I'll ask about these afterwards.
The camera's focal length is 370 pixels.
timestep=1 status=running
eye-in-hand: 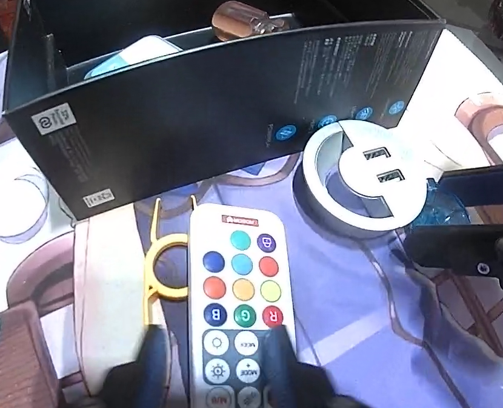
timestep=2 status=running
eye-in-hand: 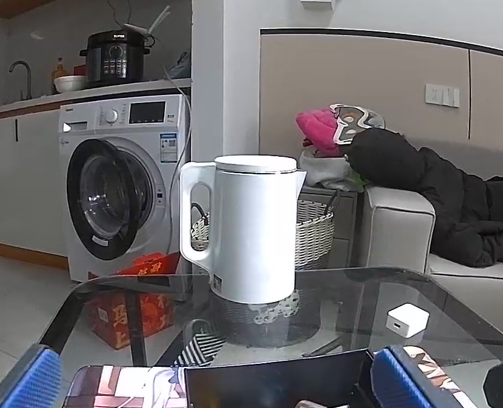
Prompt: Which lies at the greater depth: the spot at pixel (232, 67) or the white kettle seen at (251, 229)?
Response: The spot at pixel (232, 67)

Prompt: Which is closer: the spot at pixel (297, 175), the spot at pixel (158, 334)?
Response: The spot at pixel (158, 334)

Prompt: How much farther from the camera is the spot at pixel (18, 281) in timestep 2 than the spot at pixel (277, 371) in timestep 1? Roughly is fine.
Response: 148 centimetres

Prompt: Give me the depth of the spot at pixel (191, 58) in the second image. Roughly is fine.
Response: 130 centimetres

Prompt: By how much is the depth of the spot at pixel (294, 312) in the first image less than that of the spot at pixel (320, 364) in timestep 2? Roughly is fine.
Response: 17 centimetres

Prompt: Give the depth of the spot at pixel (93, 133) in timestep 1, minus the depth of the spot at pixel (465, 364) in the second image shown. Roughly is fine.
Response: -28 centimetres

